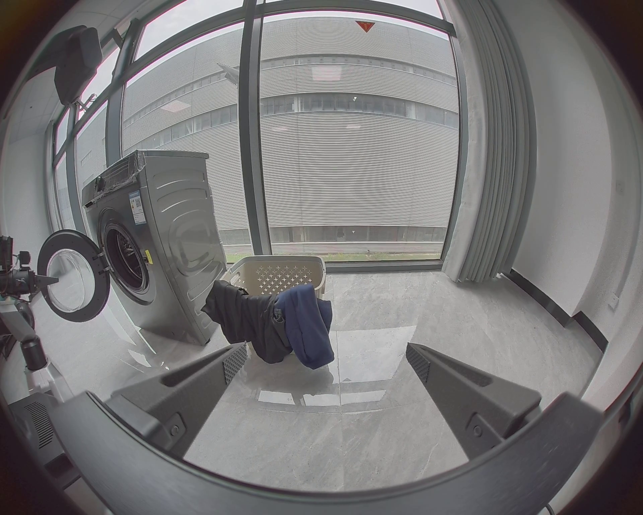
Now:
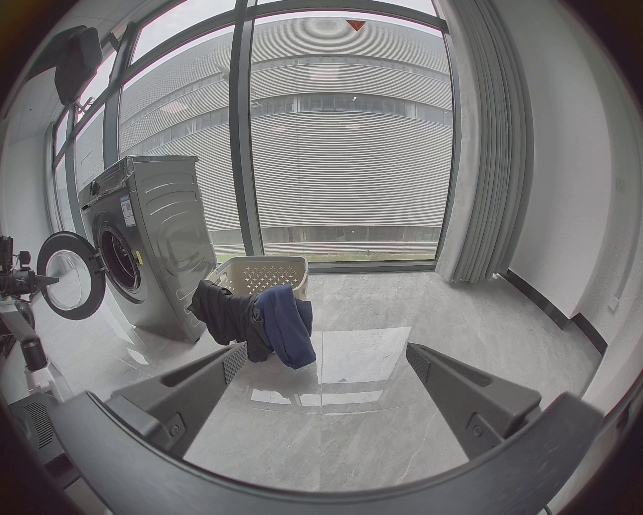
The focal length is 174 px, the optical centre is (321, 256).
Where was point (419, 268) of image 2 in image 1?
[425, 268]
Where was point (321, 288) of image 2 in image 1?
[331, 288]
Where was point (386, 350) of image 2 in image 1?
[400, 348]
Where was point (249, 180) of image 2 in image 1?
[258, 179]
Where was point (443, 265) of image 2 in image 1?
[450, 265]
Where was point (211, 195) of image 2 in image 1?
[214, 194]
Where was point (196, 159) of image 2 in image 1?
[207, 156]
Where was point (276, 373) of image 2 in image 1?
[293, 373]
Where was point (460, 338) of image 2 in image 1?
[469, 335]
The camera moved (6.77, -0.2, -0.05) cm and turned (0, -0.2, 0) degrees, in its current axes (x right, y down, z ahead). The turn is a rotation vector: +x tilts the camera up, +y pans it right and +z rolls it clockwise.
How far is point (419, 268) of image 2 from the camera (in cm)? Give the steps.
Same point in image 1: (425, 268)
Lens distortion: too large to triangulate
Depth ≈ 128.9 cm
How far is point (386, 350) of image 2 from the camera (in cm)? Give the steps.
Same point in image 1: (400, 348)
Lens distortion: too large to triangulate
Depth ≈ 67.7 cm
